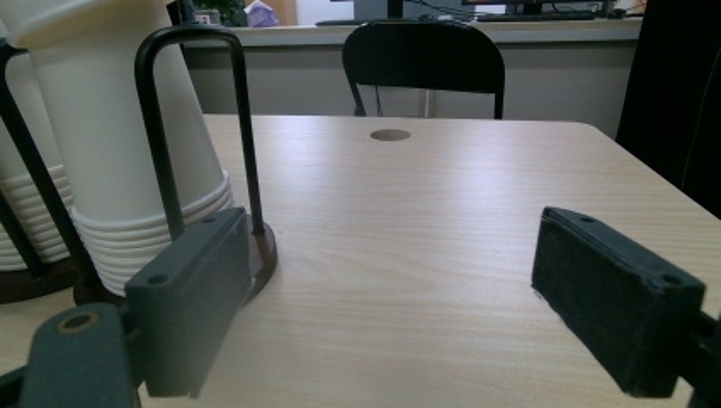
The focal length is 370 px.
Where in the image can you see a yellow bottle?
I don't see the yellow bottle anywhere in the frame.

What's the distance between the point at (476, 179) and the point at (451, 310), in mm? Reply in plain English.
Straight-line distance, the point at (476, 179) to the point at (451, 310): 169 millimeters.

